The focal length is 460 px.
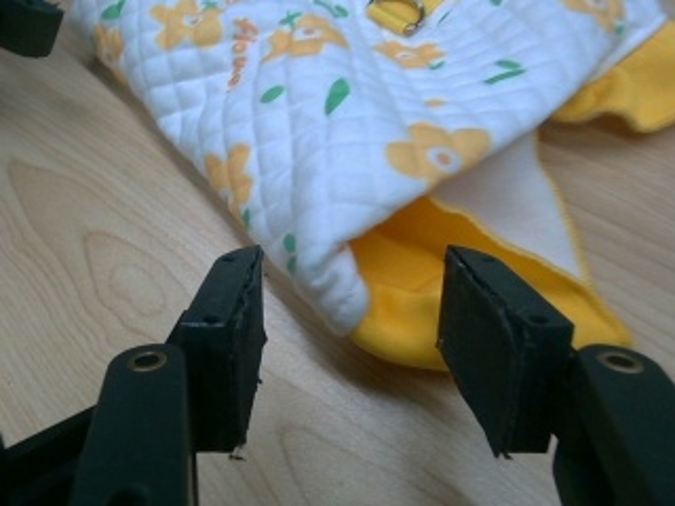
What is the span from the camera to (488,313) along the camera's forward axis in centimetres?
7.7

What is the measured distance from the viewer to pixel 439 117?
0.449ft

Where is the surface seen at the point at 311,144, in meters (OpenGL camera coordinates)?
(-0.007, 0.030, -0.126)

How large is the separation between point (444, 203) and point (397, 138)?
23 mm

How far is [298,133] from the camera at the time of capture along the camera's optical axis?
5.08 inches

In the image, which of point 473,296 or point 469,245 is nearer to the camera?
point 473,296

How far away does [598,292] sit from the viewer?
14.1 cm

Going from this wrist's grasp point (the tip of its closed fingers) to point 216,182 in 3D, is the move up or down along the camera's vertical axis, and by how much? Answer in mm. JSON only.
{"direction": "up", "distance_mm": 29}

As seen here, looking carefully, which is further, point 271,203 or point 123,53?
point 123,53

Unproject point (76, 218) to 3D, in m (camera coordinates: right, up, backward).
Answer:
(-0.095, 0.013, -0.161)

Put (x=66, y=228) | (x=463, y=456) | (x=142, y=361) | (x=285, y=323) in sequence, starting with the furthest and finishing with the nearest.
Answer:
(x=66, y=228)
(x=285, y=323)
(x=463, y=456)
(x=142, y=361)

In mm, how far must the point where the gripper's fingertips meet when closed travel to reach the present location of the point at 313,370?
33

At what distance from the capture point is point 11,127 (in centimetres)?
18.8

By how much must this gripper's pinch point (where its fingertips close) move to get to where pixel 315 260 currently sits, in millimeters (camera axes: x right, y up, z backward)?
(-8, 5, -1)

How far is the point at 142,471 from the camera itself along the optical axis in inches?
1.85

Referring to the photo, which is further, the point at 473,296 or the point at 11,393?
the point at 11,393

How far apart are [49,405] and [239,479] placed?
0.195 ft

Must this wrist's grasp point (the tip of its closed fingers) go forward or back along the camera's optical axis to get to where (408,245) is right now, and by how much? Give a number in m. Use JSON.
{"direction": "forward", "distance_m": 0.027}

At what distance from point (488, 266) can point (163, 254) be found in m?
0.109

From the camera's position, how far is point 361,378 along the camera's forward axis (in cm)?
12.8

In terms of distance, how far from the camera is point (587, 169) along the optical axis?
167mm

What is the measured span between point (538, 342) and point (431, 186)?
5.8cm

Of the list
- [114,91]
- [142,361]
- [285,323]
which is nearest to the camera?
[142,361]

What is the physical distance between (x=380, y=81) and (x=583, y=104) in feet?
0.236

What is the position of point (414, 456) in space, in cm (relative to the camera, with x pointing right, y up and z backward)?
(1.9, -5.2, -11.7)

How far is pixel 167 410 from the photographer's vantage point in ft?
0.183

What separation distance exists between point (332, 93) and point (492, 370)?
0.297ft
